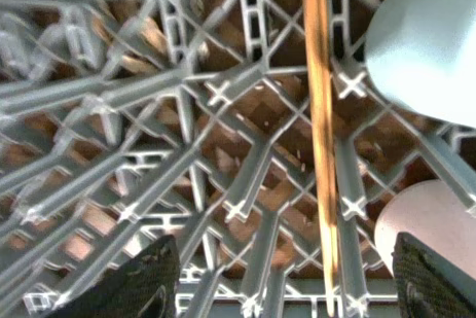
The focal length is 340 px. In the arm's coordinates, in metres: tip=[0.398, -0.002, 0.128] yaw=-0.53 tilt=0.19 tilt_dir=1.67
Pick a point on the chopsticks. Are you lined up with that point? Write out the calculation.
Chopsticks: pixel (318, 133)
Spot straight below the gripper: (310, 129)
Error right in the image ≈ 0.005 m
Error up in the image ≈ -0.001 m
Image right, in the arm's axes = (cos(yaw), sin(yaw)) = (cos(-0.53), sin(-0.53)) = (0.863, -0.506)
Image up, in the arm's axes = (-sin(yaw), cos(yaw)) = (0.506, 0.863)
Move = error right * image right + error up * image up = 0.005 * (0.863, -0.506) + (-0.001) * (0.506, 0.863) = (0.004, -0.003) m
Target = tip + move = (0.398, -0.002) + (0.004, -0.003) = (0.402, -0.005) m
Distance to move = sqrt(0.004^2 + (-0.003)^2) = 0.005 m
Lined up (within 0.02 m)? 0.005 < 0.02, so yes
